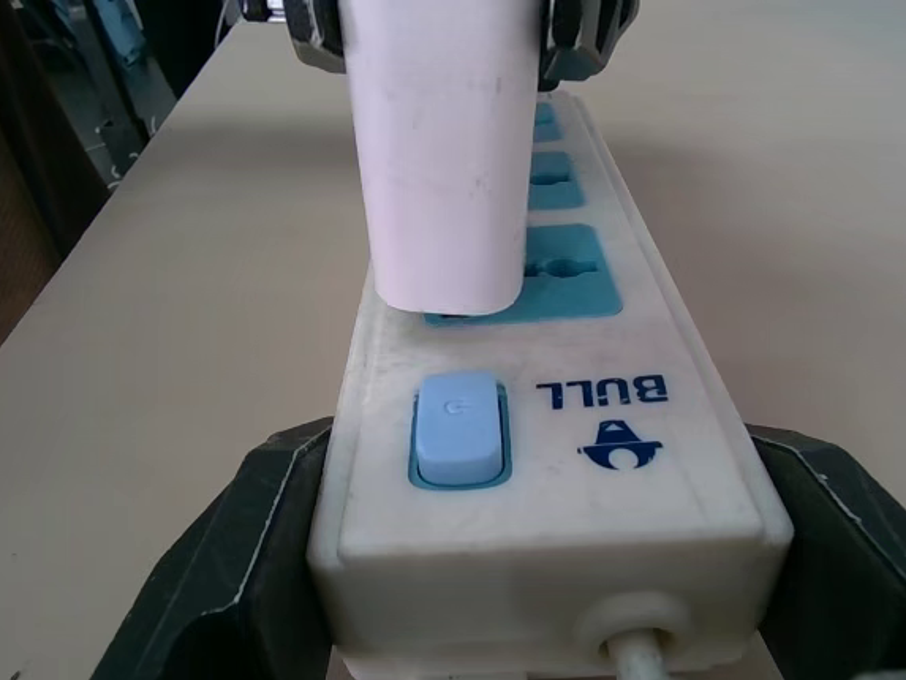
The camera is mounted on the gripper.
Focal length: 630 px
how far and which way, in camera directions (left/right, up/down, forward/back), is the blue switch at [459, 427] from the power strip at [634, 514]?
Left 2.0 centimeters; up 0.9 centimeters; forward 0.8 centimeters

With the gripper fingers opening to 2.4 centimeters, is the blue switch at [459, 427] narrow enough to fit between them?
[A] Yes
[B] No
[A]

